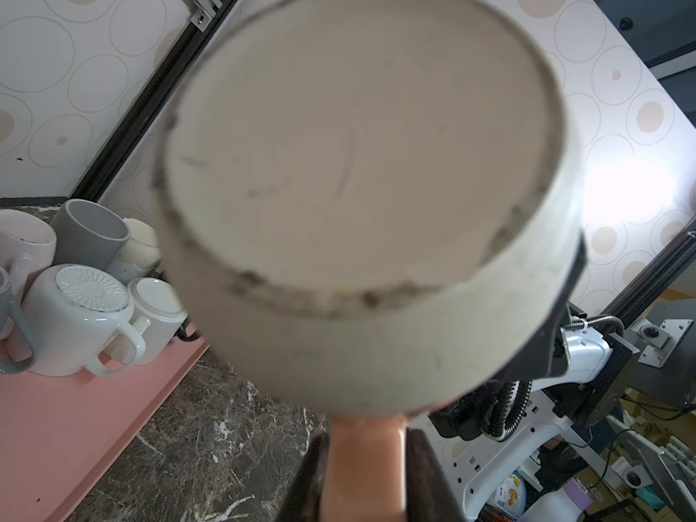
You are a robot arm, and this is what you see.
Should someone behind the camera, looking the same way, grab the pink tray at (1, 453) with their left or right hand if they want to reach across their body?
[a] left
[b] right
[b]
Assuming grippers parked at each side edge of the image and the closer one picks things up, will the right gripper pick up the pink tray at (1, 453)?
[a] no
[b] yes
[a]
